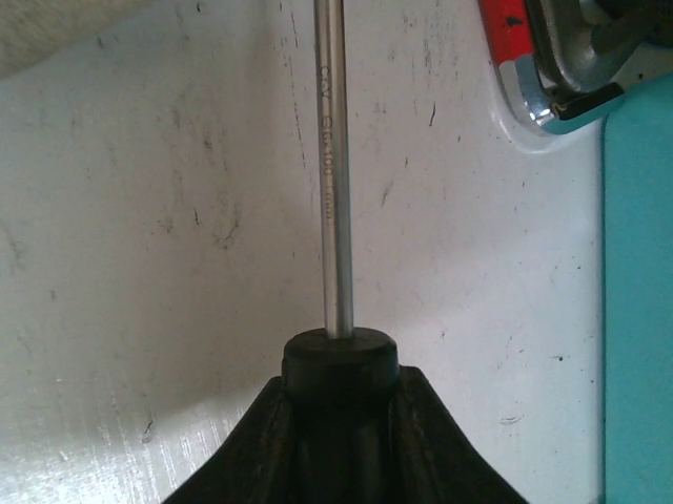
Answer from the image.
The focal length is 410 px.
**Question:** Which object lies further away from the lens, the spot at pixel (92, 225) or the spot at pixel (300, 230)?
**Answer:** the spot at pixel (300, 230)

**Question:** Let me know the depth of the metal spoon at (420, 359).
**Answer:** I can't see the metal spoon here.

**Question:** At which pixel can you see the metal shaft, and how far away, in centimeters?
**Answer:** (334, 189), 8.3 centimeters

